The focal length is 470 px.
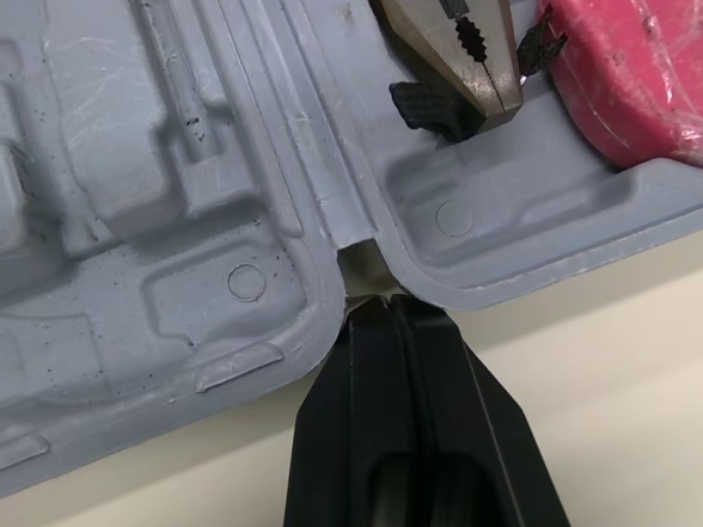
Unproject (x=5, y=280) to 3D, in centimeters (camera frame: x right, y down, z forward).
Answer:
(-7.0, 0.3, 9.3)

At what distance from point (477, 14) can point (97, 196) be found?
0.270 feet

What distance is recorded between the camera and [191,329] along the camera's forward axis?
0.099 meters

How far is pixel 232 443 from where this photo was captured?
0.339 feet

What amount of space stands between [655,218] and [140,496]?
0.394 ft

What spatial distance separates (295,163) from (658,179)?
0.223ft

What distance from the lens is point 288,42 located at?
9.2 centimetres

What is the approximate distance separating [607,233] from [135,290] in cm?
9.5

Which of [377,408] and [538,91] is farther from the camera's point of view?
[538,91]

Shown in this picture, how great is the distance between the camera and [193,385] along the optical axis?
0.081 meters

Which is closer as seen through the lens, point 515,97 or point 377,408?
point 377,408

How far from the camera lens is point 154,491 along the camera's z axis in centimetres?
10.2

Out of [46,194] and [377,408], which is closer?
[377,408]

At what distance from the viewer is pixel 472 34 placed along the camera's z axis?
92 millimetres

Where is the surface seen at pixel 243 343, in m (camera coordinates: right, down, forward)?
(-0.019, 0.014, 0.083)

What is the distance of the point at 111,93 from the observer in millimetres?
92

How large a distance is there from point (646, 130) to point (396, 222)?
51 mm

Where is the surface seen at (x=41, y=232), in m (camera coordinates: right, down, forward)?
(-0.061, -0.006, 0.092)

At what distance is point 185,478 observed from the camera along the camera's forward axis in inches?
4.03

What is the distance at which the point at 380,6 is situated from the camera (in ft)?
0.316

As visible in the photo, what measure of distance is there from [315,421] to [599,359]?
7.6 cm
